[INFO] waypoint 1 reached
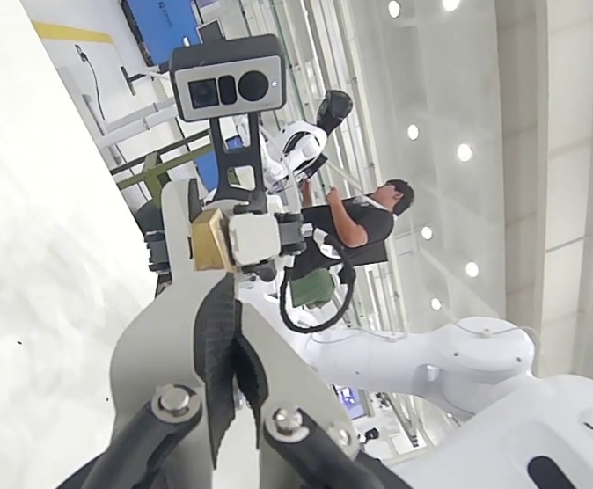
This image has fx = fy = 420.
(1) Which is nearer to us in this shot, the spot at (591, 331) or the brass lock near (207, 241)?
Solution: The brass lock near (207, 241)
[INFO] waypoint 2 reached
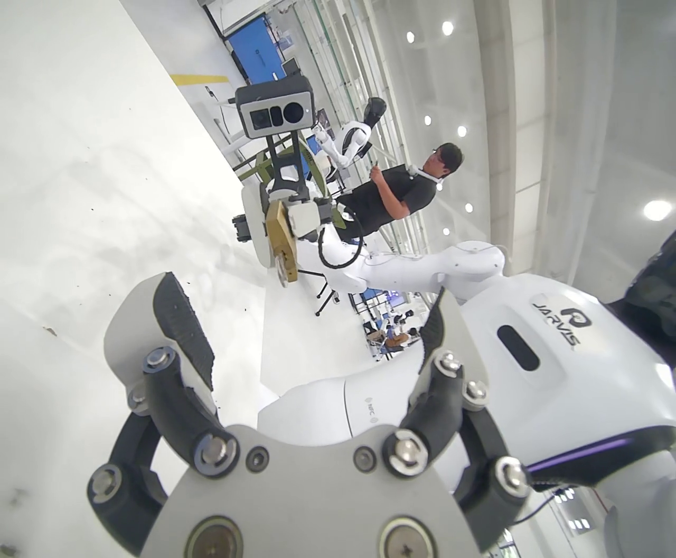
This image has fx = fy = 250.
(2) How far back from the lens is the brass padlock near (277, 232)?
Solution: 0.5 feet
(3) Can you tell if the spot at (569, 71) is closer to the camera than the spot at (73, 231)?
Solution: No
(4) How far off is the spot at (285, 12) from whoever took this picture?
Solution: 13.6 feet
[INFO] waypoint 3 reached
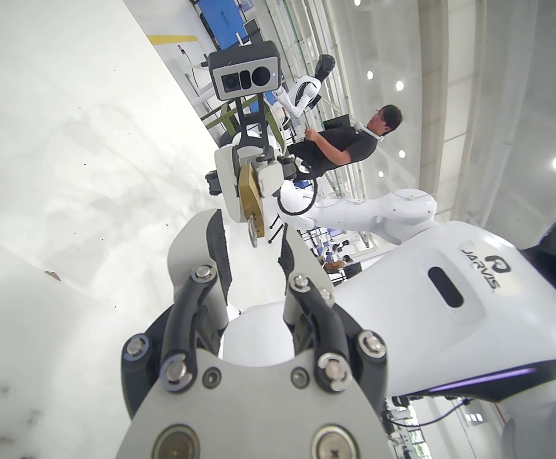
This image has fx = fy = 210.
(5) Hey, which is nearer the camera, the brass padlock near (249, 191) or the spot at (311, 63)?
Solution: The brass padlock near (249, 191)
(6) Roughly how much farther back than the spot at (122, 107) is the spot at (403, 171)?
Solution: 14.6 feet
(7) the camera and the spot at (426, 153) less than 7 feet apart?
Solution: No
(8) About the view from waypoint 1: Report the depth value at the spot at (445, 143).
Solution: 16.9 feet
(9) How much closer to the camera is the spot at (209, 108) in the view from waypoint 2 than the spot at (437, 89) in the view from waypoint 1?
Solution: 7.8 feet
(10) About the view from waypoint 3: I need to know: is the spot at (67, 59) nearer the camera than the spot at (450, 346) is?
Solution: Yes
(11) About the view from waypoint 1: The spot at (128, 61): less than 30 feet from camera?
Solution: Yes
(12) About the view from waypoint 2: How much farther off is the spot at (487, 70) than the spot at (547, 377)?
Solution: 9.3 feet
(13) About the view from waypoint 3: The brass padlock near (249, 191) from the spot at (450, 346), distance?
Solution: 1.2 feet
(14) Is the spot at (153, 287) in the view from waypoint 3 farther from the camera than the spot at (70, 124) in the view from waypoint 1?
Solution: No
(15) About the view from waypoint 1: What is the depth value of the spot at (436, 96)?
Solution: 16.6 feet
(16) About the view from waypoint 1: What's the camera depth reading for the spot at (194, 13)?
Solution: 17.2 feet
